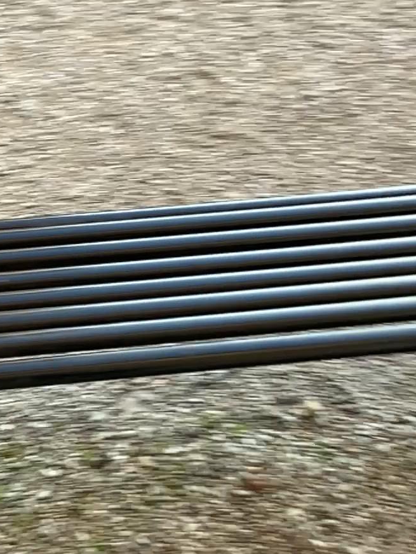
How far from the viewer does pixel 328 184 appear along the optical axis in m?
3.09

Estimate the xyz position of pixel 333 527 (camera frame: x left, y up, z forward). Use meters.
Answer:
(-0.24, -0.48, 1.97)

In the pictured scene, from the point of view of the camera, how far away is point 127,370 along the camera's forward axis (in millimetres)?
1652

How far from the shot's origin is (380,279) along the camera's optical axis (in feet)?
6.00

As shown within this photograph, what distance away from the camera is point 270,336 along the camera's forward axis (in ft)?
5.59

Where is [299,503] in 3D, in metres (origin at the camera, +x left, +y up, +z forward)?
(-0.18, -0.45, 2.02)

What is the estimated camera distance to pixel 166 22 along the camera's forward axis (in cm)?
417

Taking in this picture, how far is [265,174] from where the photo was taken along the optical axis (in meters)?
3.12

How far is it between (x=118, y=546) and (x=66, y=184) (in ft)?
4.72

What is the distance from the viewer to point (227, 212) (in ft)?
6.88

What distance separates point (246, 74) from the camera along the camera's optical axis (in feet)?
12.3

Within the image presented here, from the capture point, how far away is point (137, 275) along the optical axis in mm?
1868

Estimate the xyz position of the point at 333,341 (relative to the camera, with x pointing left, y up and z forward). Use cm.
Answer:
(-21, -11, 170)
